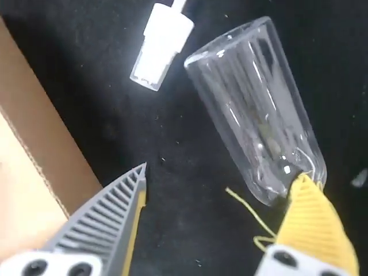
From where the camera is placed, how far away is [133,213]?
103 millimetres

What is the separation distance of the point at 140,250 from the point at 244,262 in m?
0.070

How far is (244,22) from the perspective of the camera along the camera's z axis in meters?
0.155

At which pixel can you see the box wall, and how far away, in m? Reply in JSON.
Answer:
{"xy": [40, 144], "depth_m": 0.132}

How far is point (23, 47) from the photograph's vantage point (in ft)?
0.557

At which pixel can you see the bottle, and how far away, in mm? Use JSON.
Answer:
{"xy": [258, 109], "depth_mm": 153}

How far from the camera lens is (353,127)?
0.515ft

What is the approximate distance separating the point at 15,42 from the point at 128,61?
0.075 meters

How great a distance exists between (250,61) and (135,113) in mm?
77

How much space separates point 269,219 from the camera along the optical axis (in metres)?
0.168

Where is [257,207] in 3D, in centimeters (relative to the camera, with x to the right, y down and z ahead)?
(5.1, 4.7, 16.8)

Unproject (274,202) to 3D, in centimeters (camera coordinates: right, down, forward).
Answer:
(6.1, 4.3, 16.6)

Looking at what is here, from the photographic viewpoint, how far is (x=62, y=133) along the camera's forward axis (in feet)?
0.530

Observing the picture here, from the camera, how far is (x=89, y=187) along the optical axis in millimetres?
160

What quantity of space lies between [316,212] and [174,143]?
92 mm

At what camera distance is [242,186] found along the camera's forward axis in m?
0.167
